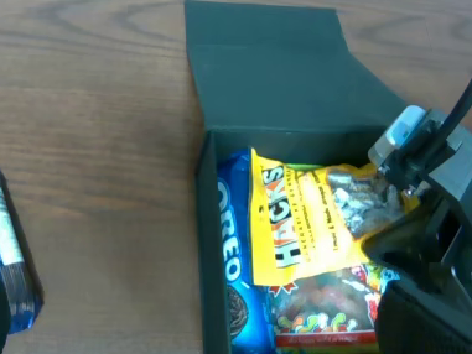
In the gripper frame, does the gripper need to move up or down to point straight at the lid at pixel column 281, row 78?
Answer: Down
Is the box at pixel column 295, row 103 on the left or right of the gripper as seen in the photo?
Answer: Right
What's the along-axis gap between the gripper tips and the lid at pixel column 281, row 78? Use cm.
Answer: 33.8 centimetres
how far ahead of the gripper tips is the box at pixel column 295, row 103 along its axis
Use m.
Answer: 0.282 metres
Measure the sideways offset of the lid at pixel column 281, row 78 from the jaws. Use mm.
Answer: Right: 94 millimetres
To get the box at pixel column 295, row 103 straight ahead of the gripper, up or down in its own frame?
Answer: Down
